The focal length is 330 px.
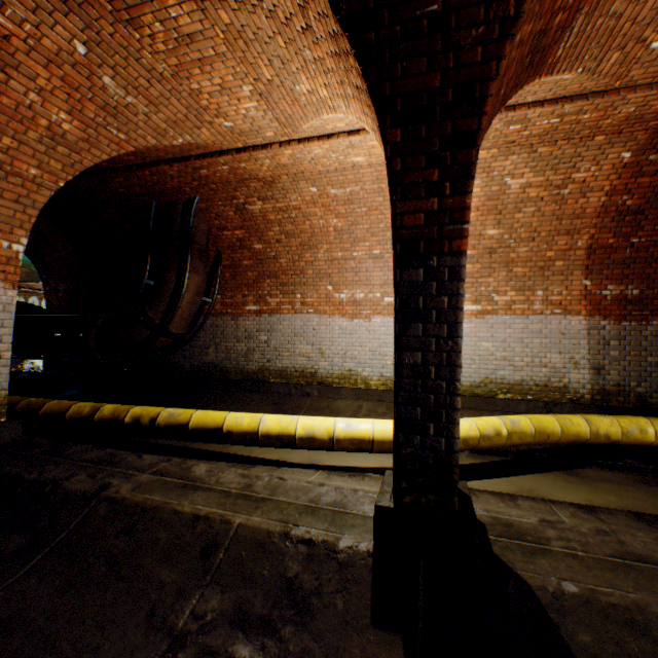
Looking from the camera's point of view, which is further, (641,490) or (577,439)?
(577,439)

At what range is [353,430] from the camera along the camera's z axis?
13.7 feet

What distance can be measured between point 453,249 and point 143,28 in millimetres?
3844

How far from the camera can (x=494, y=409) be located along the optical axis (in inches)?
255

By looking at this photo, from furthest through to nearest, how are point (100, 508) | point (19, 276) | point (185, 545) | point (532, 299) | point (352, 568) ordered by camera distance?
point (532, 299)
point (19, 276)
point (100, 508)
point (185, 545)
point (352, 568)

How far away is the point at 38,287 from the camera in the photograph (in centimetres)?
2314

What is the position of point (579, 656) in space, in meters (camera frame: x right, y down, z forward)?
(1.17, 1.53, 1.53)

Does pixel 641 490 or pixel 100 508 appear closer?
pixel 100 508

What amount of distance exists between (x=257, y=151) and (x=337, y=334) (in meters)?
3.97

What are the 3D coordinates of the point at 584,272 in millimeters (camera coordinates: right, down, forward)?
(4753, -1042, 6121)

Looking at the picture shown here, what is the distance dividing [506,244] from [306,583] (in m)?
6.46

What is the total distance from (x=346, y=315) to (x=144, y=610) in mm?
6099

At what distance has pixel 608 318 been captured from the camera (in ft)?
19.9

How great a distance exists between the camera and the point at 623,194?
17.8ft

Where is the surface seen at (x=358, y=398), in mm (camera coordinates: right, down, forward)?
(646, 1530, 7254)

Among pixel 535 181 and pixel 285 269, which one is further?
pixel 285 269

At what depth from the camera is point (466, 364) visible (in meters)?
6.75

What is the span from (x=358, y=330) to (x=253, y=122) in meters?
4.38

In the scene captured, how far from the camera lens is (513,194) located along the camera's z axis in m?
5.79

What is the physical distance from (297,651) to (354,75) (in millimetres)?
3627

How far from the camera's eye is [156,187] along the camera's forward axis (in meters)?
6.62

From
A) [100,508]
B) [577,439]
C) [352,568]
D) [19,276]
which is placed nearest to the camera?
[352,568]

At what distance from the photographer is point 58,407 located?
485 cm
